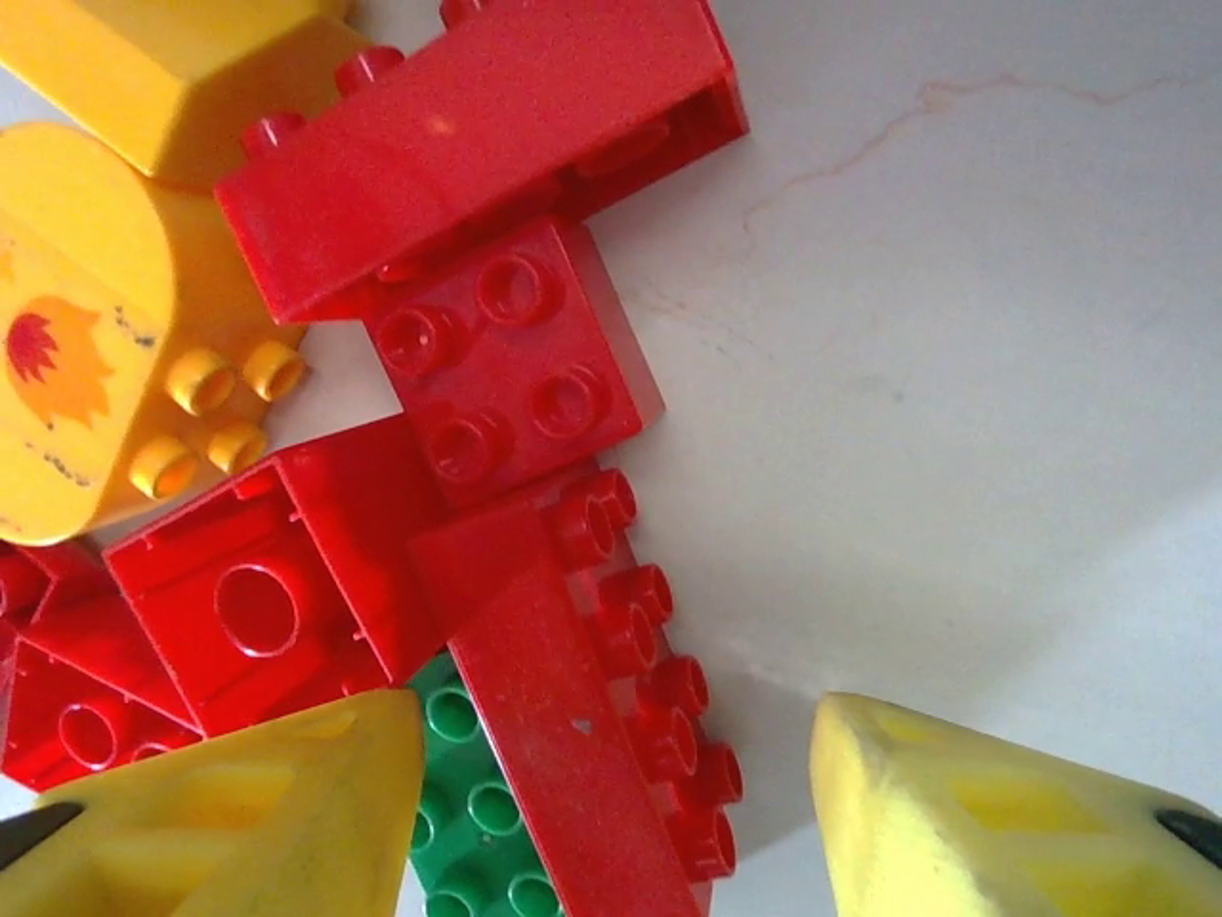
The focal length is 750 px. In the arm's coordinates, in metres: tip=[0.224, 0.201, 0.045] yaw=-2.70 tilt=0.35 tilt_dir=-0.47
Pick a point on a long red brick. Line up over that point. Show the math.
Long red brick: at (594, 734)
Where the gripper would land: (622, 716)
Offset right in the image ≈ -0.004 m
Offset up in the image ≈ -0.002 m
Image right, in the arm's axes = (cos(yaw), sin(yaw)) = (cos(-2.70), sin(-2.70)) = (-0.904, -0.427)
Image up, in the arm's axes = (-sin(yaw), cos(yaw)) = (0.427, -0.904)
Move = offset right × image right + offset up × image up = -0.004 × (-0.904, -0.427) + (-0.002) × (0.427, -0.904) = (0.003, 0.004) m
New position = tip + move = (0.224, 0.201) + (0.003, 0.004) = (0.227, 0.205) m
Length of the move = √(0.003² + 0.004²) = 0.005 m
Lined up before the move (within 0.02 m)? 0.005 < 0.02, so yes
